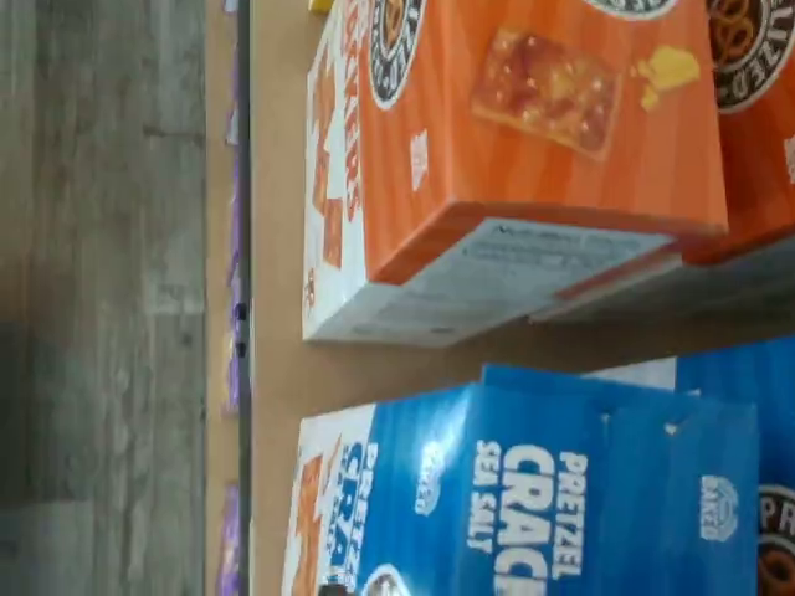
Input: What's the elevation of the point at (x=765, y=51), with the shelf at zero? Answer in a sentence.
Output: It's 18 cm up.
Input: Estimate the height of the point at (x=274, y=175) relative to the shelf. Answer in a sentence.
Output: It's 0 cm up.
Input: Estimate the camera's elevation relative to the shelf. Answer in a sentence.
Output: The camera is at 36 cm.
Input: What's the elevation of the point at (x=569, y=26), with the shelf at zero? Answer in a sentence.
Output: It's 21 cm up.
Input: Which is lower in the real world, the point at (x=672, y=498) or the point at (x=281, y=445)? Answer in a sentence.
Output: The point at (x=281, y=445) is lower.
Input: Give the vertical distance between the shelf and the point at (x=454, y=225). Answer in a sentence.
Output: It's 19 cm up.
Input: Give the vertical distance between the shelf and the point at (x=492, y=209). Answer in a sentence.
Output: Its height is 21 cm.
